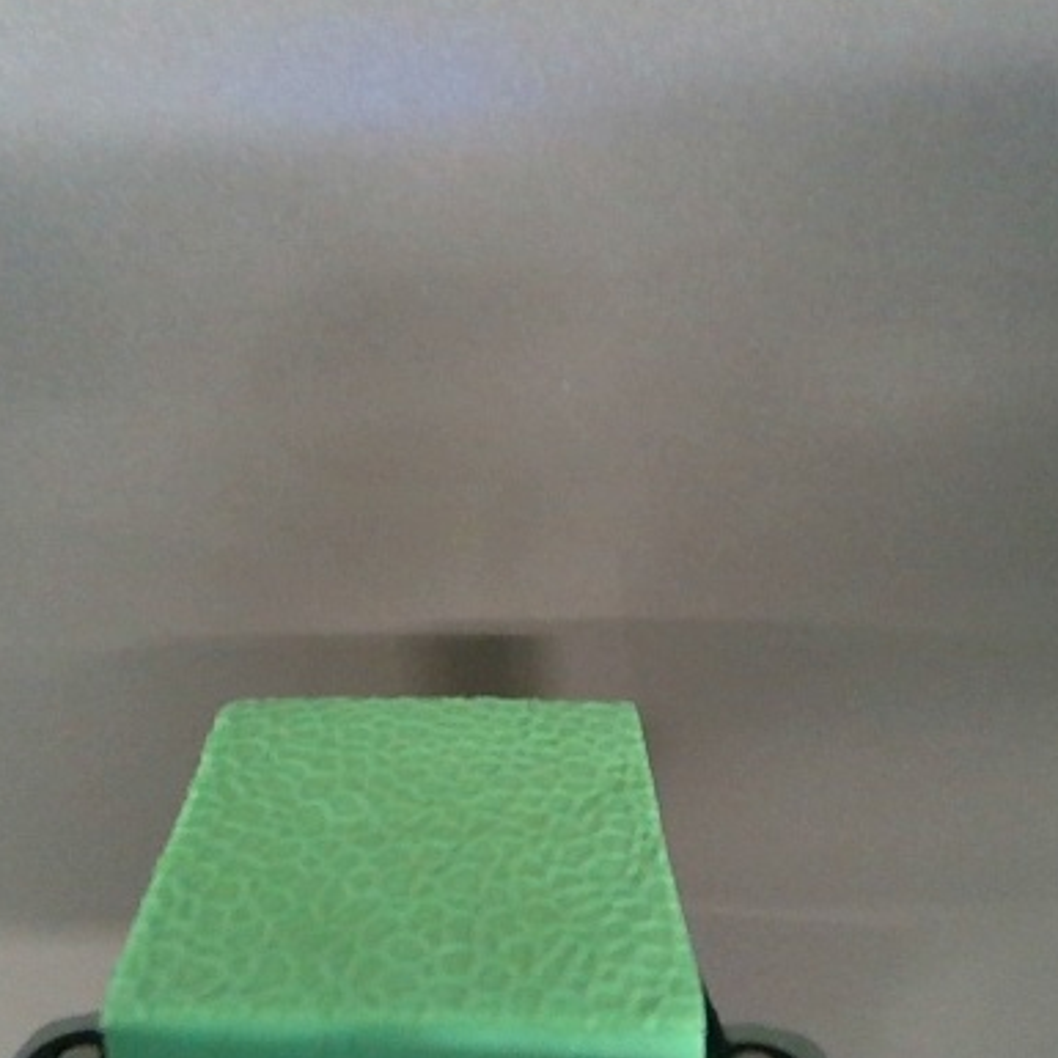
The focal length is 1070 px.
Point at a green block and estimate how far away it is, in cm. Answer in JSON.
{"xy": [405, 1012], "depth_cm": 10.3}
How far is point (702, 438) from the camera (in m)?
0.163
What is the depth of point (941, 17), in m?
0.135
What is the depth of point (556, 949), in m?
0.111
